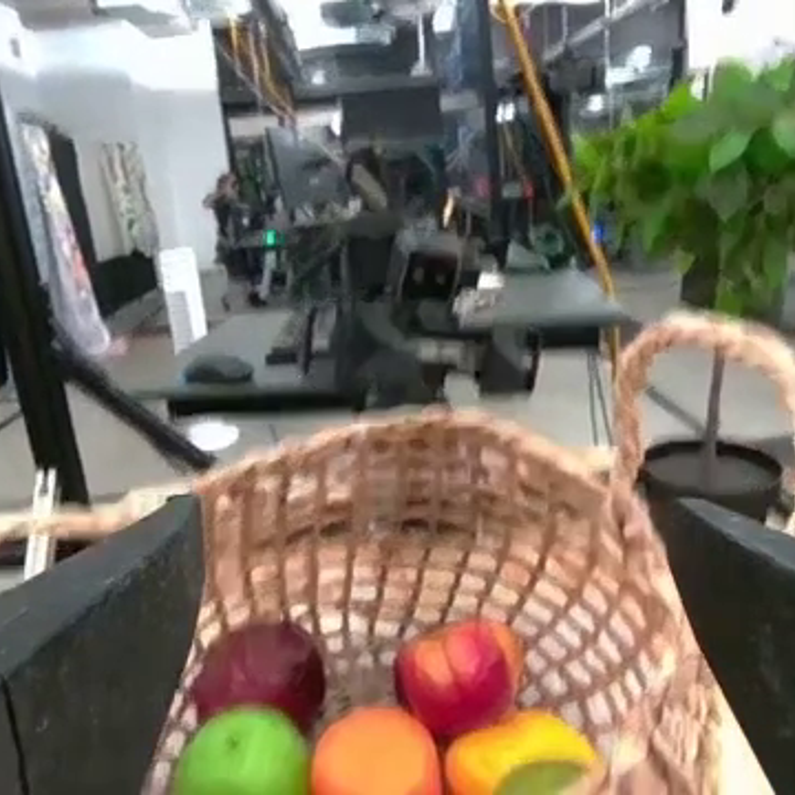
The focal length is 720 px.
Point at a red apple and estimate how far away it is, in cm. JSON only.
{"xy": [462, 663], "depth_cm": 40.2}
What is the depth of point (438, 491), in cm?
45.7
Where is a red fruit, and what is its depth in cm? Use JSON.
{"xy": [261, 670], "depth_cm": 44.7}
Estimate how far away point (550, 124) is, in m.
1.066
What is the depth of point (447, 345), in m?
0.530
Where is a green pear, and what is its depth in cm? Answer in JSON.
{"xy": [246, 758], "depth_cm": 38.2}
